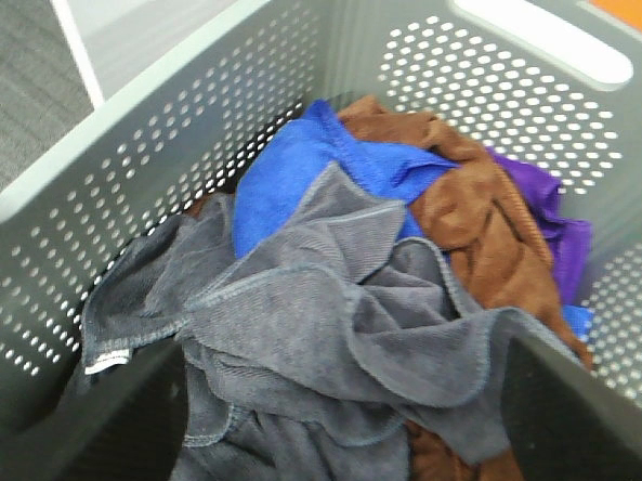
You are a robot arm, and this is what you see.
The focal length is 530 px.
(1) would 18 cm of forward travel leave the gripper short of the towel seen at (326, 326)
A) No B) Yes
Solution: A
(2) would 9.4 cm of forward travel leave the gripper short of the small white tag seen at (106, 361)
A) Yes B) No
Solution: A
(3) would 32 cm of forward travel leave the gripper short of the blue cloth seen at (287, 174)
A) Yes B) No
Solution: B
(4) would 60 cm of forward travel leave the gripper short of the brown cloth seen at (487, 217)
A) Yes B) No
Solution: B
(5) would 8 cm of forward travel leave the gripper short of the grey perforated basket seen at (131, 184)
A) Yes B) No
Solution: A
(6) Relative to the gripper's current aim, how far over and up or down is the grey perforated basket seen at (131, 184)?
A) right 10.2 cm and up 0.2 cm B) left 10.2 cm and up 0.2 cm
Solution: B
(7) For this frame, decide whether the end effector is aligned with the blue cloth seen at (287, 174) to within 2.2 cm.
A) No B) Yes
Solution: A
